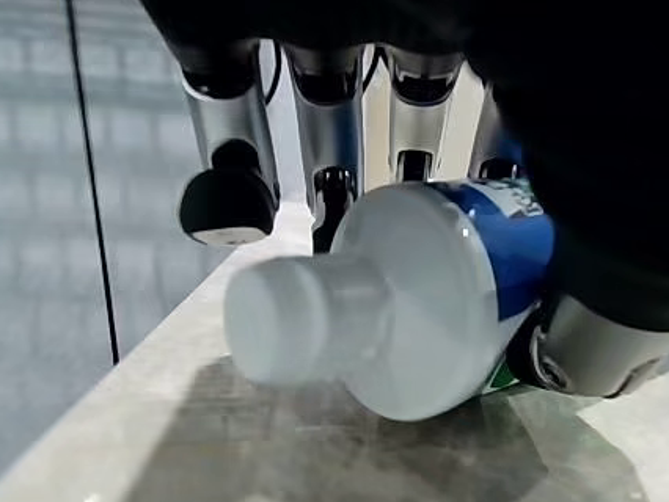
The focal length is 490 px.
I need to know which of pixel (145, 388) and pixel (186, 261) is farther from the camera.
pixel (186, 261)
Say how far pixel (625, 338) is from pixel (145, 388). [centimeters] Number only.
11.0
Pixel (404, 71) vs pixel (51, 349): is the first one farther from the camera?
no
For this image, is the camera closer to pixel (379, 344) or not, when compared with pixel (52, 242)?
yes
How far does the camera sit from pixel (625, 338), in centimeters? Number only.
9.1
